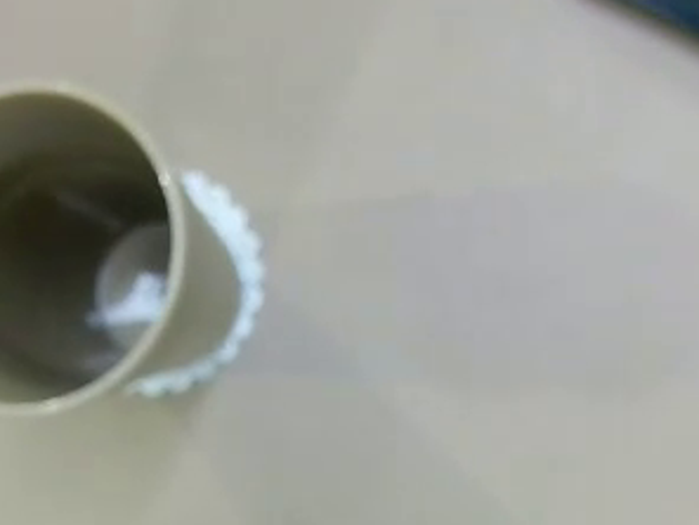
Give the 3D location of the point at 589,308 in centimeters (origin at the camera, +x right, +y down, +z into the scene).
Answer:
(10.2, 1.7, 36.0)

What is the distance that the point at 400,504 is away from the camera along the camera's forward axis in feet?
1.159

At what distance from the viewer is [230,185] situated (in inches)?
14.57

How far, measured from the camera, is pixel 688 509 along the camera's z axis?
34.8 centimetres

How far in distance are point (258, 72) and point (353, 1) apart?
0.175 ft

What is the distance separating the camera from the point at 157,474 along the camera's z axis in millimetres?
357

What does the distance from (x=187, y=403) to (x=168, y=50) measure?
15.8cm

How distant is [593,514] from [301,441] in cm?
13.0

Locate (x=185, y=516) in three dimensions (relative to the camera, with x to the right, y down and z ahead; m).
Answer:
(-0.069, 0.108, 0.355)

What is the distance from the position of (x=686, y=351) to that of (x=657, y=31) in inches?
5.59

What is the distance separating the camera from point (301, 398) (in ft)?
1.179

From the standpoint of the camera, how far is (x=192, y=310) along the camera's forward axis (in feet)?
0.795

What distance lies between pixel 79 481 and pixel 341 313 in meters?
0.137

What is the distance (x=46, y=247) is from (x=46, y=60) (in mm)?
115

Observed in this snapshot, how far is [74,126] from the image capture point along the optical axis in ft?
0.781

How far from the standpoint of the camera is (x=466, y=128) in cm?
37.0

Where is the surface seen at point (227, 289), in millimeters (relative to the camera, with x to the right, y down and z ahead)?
(-44, 10, 315)

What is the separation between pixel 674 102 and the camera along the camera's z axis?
368 mm
